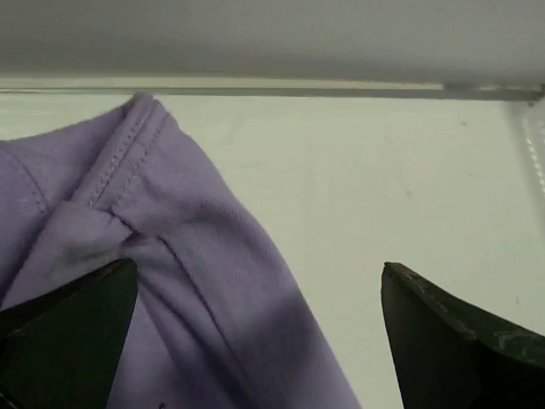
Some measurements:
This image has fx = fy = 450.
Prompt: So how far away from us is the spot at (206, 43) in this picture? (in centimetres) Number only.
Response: 17.3

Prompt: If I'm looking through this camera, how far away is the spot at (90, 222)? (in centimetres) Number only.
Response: 14.5

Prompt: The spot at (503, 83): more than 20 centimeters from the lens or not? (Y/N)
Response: Y

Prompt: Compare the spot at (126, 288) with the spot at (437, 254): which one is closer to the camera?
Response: spot at (126, 288)

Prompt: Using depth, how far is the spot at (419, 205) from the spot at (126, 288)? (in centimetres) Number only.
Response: 20.7

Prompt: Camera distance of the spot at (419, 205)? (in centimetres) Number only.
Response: 29.2

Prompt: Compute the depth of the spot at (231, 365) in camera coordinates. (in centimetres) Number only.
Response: 16.4

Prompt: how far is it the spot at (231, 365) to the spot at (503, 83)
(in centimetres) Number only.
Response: 38.9

